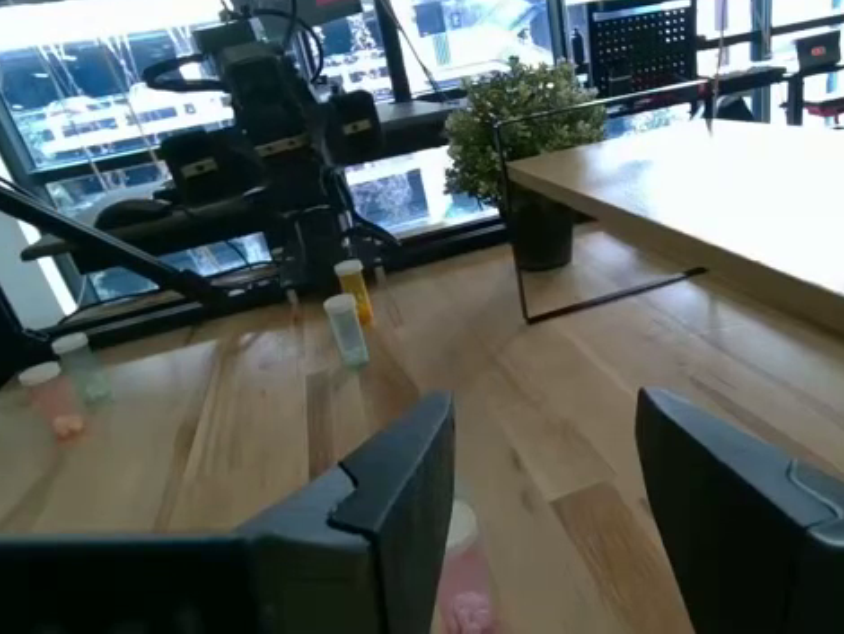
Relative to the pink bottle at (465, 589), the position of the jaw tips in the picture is higher.
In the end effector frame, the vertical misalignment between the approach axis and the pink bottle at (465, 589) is 17.3 cm down.
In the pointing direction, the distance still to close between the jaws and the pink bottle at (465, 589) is 12.4 cm.
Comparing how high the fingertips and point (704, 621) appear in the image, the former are higher.
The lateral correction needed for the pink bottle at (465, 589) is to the left.
